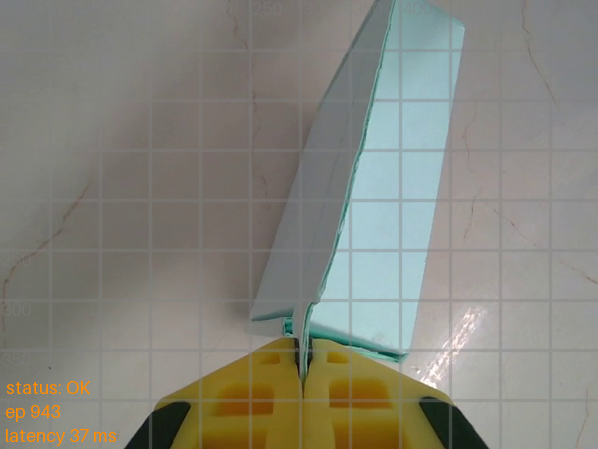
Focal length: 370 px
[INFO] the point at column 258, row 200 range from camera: 9.5 inches
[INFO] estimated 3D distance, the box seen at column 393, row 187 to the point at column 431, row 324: 5.9 inches
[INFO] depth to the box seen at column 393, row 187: 5.0 inches
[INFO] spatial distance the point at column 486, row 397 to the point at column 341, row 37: 11.0 inches
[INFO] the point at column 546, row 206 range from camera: 11.2 inches
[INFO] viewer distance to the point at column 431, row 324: 9.6 inches
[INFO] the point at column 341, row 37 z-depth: 11.4 inches
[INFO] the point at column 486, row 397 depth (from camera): 9.4 inches
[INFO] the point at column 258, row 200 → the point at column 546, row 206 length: 8.8 inches
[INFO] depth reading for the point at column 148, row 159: 9.2 inches
